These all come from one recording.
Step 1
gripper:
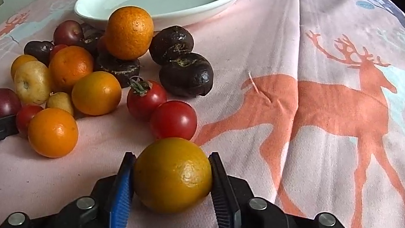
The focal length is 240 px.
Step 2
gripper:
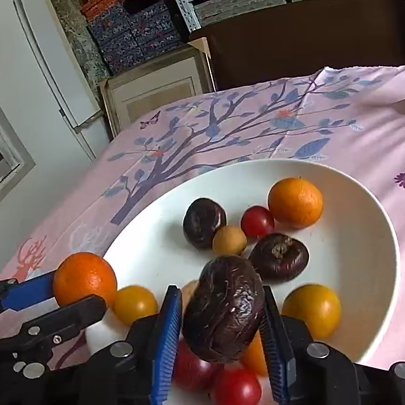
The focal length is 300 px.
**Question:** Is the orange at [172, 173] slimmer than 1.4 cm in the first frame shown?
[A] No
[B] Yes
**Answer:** A

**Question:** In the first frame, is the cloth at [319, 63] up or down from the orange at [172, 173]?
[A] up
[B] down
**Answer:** A

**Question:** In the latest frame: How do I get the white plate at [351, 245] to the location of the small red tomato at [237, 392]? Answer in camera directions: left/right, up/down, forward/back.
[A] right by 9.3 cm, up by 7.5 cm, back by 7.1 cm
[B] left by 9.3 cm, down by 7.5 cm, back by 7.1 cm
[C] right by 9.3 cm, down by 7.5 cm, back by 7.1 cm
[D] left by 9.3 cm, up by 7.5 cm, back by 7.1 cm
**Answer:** B

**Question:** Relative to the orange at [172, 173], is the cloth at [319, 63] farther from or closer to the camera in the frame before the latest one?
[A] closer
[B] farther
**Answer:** B

